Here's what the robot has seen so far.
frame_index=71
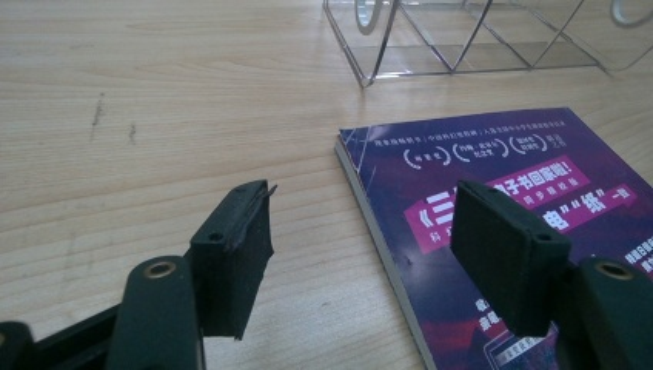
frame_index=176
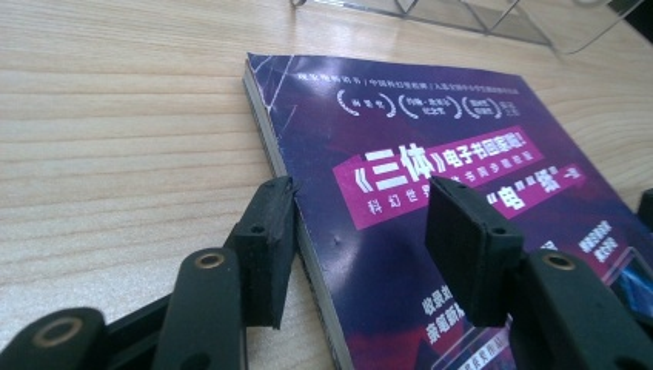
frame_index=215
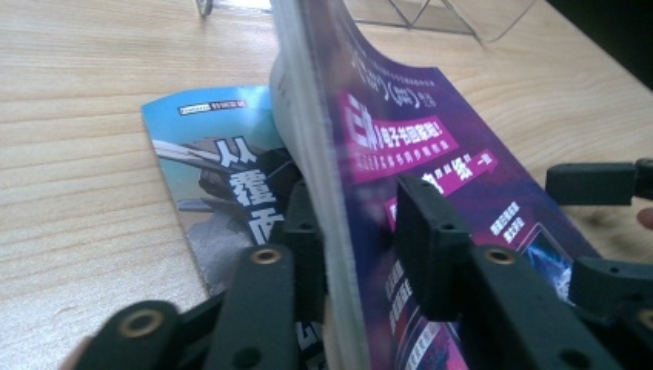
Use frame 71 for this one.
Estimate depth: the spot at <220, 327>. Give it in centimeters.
Roughly 7.0 cm

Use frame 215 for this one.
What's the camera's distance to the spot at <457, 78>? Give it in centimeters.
Roughly 24.6 cm

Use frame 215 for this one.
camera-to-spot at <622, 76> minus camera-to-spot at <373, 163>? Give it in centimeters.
Roughly 27.1 cm

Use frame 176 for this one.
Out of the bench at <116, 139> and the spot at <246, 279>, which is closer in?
The spot at <246, 279>

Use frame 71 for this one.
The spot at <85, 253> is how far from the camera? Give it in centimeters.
Roughly 15.0 cm

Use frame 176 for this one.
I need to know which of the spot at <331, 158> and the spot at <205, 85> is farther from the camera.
The spot at <205, 85>

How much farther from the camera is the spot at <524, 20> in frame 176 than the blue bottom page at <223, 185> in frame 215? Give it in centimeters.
17.9 cm

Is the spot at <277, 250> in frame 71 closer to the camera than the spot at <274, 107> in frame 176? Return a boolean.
False

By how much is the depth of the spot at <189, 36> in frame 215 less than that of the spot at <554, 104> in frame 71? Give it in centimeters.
8.9 cm

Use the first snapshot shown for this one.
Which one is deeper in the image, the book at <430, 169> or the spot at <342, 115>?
The spot at <342, 115>

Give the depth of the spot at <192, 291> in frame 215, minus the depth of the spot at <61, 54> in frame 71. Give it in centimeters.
-12.0 cm

